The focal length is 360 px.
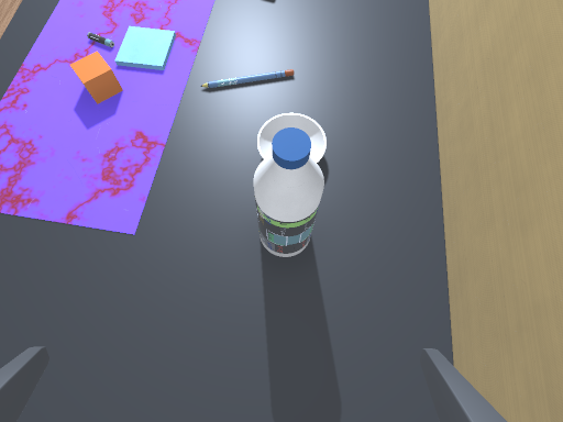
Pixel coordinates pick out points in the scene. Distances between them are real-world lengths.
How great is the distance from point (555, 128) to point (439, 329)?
0.800 feet

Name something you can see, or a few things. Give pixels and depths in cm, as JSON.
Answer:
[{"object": "bowl", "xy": [291, 122], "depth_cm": 50.4}, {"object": "pen", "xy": [249, 78], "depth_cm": 54.3}, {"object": "bottle", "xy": [287, 193], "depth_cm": 30.1}, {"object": "tile", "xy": [145, 48], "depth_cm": 56.1}, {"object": "battery", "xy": [100, 40], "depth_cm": 56.6}, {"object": "block", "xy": [97, 77], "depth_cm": 49.6}]

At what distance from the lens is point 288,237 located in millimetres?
376

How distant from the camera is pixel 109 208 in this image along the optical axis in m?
0.464

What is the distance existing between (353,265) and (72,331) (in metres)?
0.335

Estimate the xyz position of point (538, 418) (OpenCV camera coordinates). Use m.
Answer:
(0.242, 0.195, 0.338)

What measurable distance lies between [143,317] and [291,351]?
0.573 ft

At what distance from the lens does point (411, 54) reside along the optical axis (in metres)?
0.578

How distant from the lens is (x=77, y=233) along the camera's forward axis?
451mm

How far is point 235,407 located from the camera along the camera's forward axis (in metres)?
0.379

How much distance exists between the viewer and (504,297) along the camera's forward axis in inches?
16.17

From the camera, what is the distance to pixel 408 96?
545 mm

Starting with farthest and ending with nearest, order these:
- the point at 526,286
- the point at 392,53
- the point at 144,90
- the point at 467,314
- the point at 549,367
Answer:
the point at 392,53
the point at 144,90
the point at 467,314
the point at 526,286
the point at 549,367

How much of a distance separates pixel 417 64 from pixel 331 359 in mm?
463

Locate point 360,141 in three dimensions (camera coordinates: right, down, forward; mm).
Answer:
(112, -100, 512)

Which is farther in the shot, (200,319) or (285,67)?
(285,67)

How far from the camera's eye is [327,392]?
38.5 centimetres

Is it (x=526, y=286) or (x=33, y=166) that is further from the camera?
(x=33, y=166)
